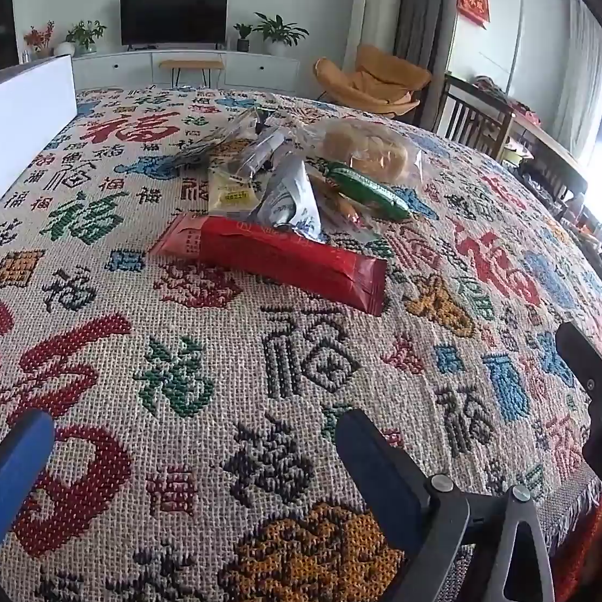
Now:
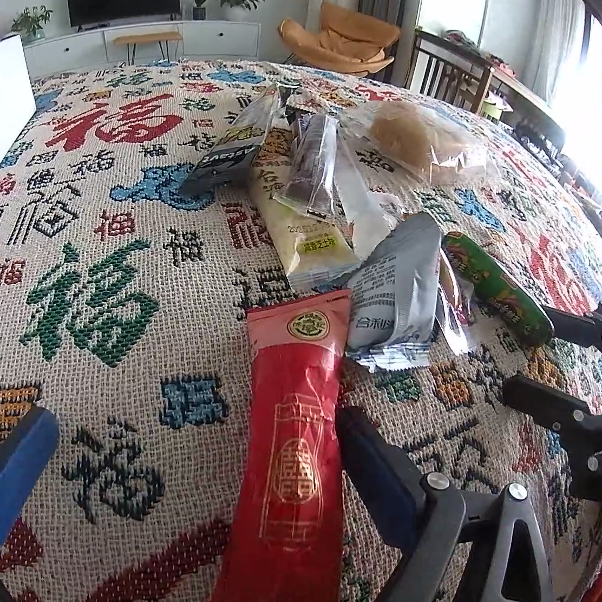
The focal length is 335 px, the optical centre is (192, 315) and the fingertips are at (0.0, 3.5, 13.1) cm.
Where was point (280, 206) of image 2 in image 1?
[215, 175]
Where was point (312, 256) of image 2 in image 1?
[230, 203]
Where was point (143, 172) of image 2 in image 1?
[139, 158]
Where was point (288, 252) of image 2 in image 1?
[214, 199]
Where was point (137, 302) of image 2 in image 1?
[112, 218]
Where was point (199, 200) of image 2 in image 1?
[168, 174]
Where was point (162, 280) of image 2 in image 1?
[130, 209]
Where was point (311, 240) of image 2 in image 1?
[231, 194]
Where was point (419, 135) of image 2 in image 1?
[349, 138]
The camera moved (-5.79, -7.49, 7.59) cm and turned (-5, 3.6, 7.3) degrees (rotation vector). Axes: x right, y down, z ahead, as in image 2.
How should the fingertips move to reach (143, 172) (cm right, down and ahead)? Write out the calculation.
Same point in image 1: (139, 158)
Lens distortion: too large to triangulate
Depth by eye ≈ 20.2 cm
Right of the camera ≈ -3.2 cm
Down from the camera ≈ -9.3 cm
From the fingertips = (right, down, depth) − fingertips = (-3.2, -9.3, 20.2) − (0.0, 3.5, 13.1) = (-3.2, -12.8, 7.1) cm
Would closing now pinch that exact spot? no
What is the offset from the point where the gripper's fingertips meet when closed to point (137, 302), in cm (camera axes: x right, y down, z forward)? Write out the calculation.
Same point in image 1: (112, 218)
Lens distortion: small
Without the rotation = (112, 218) rotated by (5, -3.6, -7.3) degrees = (73, 196)
Parallax in y = 196 − 302 = -106 px
Pixels from centre = 196 − 315 = -119 px
Depth = (focal length × move down − pixels from centre × move ahead) ÷ parallax = (335 × (-7.49) − (-119) × 7.59) ÷ (-106) = (-2509.15 − (-903.21)) ÷ (-106) = -1605.94 ÷ (-106) = 15.2 cm
Right of the camera = (x − centre x) × depth ÷ focal length = (137 − 192) × 15.2 ÷ 335 = -2.5 cm
Down from the camera = (y − centre y) × depth ÷ focal length = (302 − 315) × 15.2 ÷ 335 = -0.6 cm
From the fingertips = (right, down, depth) − fingertips = (-2.5, -0.6, 15.2) − (0.0, 3.5, 13.1) = (-2.5, -4.1, 2.1) cm
Would closing now pinch that exact spot? no
